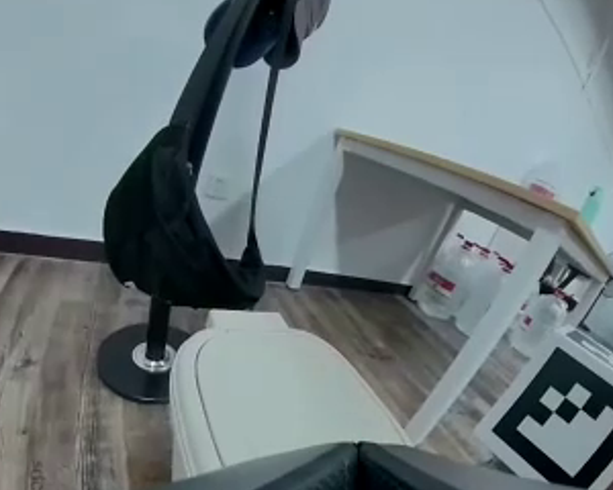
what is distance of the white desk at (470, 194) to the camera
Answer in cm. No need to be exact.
~77 cm
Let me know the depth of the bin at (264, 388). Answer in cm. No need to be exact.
~31 cm
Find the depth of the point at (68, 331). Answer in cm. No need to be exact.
~80 cm
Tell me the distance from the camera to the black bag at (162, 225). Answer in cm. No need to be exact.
~51 cm
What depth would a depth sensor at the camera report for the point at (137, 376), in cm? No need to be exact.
~72 cm
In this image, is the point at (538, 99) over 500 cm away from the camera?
No
